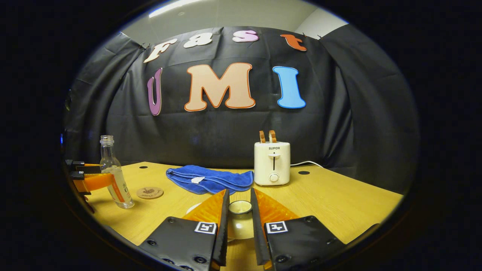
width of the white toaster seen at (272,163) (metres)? Best guess: 0.130 metres.
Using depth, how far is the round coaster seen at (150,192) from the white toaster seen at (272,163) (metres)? I'd say 0.416 metres.
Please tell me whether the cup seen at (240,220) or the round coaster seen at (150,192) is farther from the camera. The round coaster is more distant.
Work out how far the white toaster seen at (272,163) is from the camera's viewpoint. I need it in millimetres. Looks like 398 millimetres.
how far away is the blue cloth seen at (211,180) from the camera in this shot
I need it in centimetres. The blue cloth seen at (211,180) sits about 39.0 centimetres away.
